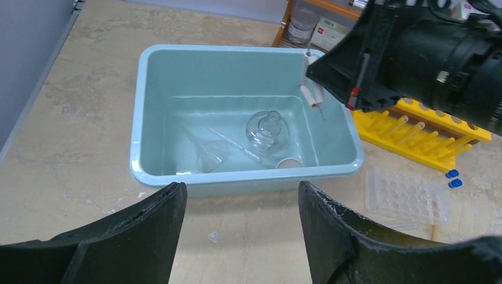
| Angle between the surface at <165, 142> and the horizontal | 80 degrees |
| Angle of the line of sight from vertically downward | 29 degrees |
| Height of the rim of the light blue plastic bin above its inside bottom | 5.6 inches |
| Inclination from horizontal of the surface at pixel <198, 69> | 88 degrees |
